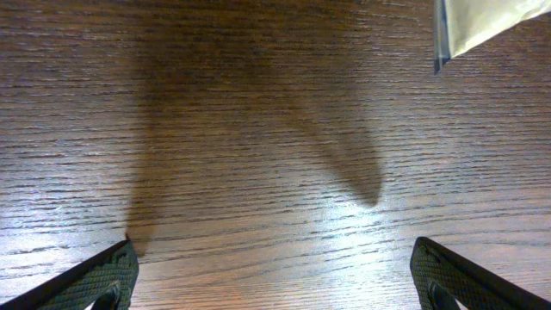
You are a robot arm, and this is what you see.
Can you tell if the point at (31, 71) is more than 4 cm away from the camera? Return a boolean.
true
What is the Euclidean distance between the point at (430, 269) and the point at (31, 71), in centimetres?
12 cm
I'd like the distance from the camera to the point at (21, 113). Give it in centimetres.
7 cm
